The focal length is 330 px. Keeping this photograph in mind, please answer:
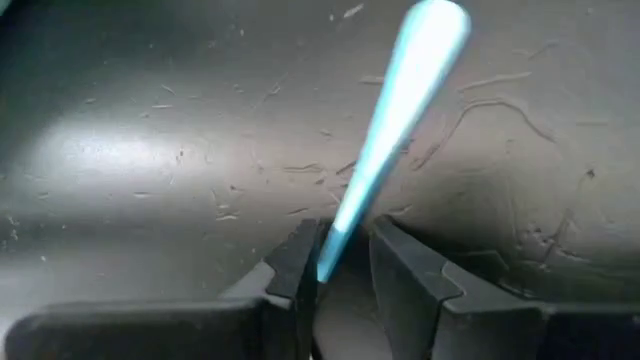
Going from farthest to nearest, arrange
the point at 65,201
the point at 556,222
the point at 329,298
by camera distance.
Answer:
the point at 65,201, the point at 329,298, the point at 556,222

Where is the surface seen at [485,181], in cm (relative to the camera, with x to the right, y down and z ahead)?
(4.6, 0.0, 8.9)

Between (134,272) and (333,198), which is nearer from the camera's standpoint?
(333,198)

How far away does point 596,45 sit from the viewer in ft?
0.265

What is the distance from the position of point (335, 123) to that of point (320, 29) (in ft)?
0.108

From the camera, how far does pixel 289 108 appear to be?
4.44 inches

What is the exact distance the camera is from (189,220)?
0.420 ft

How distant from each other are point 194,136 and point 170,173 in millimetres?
19

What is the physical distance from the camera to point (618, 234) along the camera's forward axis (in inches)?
3.08

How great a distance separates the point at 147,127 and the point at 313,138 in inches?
3.07

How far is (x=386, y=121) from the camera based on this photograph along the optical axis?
100 mm

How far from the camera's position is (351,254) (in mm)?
102

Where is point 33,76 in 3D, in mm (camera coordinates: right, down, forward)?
(-153, -56, 171)

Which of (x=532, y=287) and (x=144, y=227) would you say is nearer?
(x=532, y=287)

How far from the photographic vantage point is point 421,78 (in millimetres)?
96

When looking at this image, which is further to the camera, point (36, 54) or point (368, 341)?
point (36, 54)

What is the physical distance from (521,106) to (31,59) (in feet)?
0.758

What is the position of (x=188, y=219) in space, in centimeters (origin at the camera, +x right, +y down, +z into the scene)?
(-5.2, 1.6, 12.8)

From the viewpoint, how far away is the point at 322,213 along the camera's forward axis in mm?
107

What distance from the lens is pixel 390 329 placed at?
3.43 inches

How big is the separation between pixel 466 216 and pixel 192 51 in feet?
0.388

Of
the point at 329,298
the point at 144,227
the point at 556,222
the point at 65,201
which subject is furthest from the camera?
the point at 65,201

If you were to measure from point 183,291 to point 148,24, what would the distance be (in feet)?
0.377
